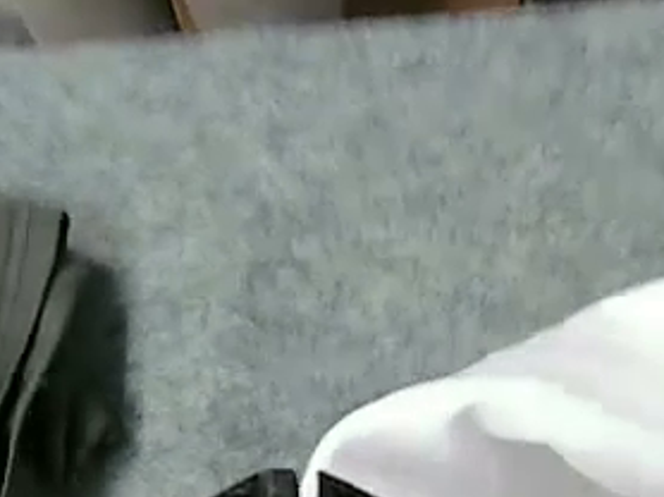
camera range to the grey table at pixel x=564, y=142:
0.389 m.
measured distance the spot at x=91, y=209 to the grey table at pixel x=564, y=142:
0.179 m.
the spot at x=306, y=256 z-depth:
0.387 m.
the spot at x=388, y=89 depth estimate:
0.416 m.
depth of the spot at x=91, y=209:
0.419 m.
